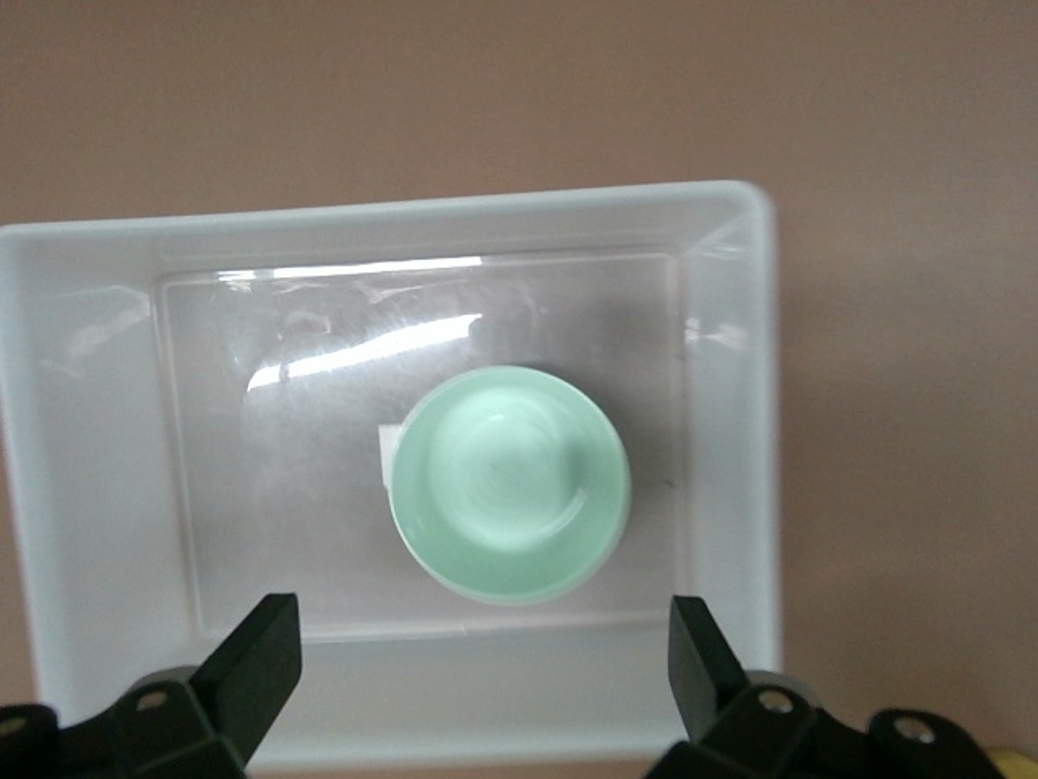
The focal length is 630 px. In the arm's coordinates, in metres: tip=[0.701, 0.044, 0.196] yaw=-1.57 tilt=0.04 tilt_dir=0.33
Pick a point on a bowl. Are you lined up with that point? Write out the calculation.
Bowl: pixel (510, 479)
Going straight down, the gripper lands at: (510, 487)
Offset right in the image ~ 0.000 m
Offset up in the image ~ 0.004 m
Image right, in the arm's axes = (cos(yaw), sin(yaw)) = (cos(-1.57), sin(-1.57)) = (0.001, -1.000)
Image up, in the arm's axes = (-sin(yaw), cos(yaw)) = (1.000, 0.001)
Move = offset right * image right + offset up * image up = 0.000 * (0.001, -1.000) + 0.004 * (1.000, 0.001) = (0.004, 0.000) m
New position = tip + move = (0.701, 0.044) + (0.004, 0.000) = (0.705, 0.044) m
Distance to move = sqrt(0.004**2 + 0.000**2) = 0.004 m
Lined up (within 0.02 m)? 0.004 < 0.02, so yes
